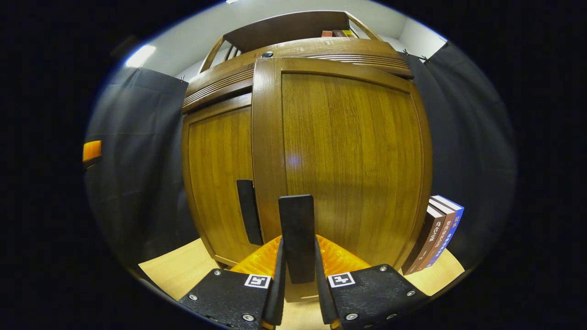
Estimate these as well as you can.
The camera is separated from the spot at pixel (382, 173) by 15.7 centimetres.
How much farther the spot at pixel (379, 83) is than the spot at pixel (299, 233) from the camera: 2.6 centimetres.
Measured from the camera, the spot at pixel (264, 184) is 15.3 centimetres away.
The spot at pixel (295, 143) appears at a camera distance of 15.5 centimetres.
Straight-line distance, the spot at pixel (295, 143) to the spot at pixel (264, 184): 6.0 centimetres.
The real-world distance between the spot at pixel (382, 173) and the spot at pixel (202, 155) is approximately 35.1 centimetres.
